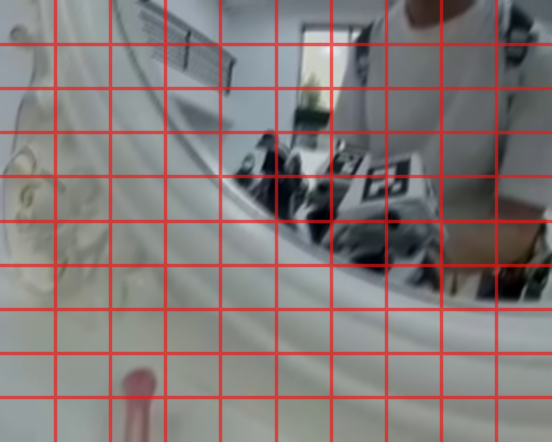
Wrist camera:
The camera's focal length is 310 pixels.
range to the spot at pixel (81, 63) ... 0.176 metres
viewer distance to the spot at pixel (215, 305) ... 0.157 metres
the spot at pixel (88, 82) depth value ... 0.175 metres
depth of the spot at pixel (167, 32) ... 3.382 metres
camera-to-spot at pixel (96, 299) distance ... 0.192 metres
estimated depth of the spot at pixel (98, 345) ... 0.177 metres
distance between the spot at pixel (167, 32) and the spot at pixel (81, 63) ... 3.908 metres
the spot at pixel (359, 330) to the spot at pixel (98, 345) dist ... 0.163 metres
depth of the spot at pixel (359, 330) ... 0.130 metres
